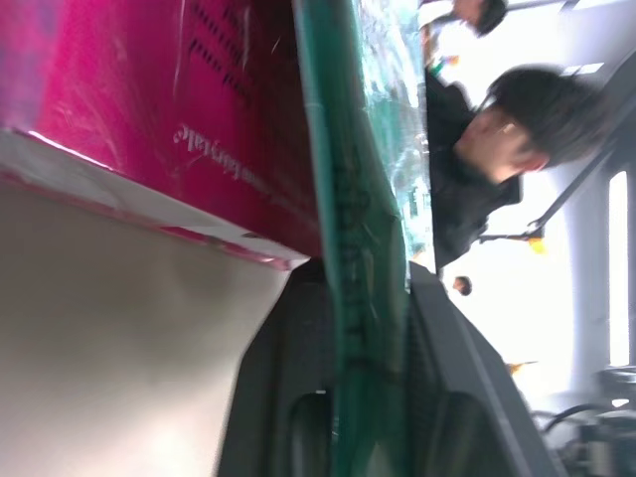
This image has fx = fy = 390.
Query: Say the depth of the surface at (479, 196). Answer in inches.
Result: 35.5 in.
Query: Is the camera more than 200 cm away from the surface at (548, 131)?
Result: Nope.
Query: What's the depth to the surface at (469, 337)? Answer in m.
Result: 0.065 m.
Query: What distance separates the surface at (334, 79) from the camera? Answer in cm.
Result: 6.5 cm.
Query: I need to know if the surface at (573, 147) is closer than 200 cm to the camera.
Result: Yep.
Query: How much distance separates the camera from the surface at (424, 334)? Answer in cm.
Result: 6.4 cm.
